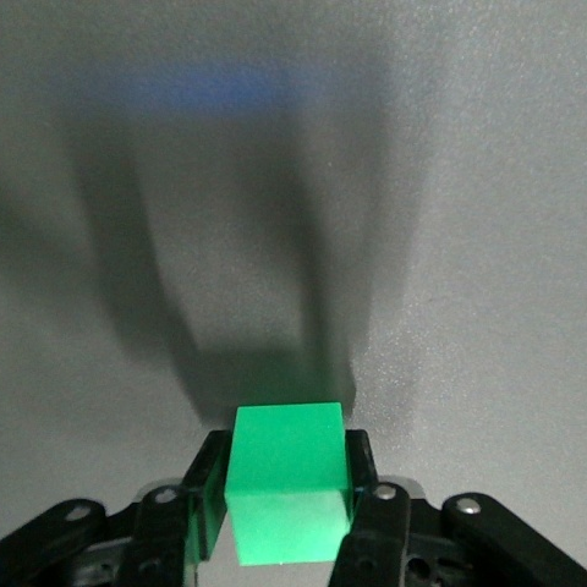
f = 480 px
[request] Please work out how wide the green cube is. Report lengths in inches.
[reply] 1.3
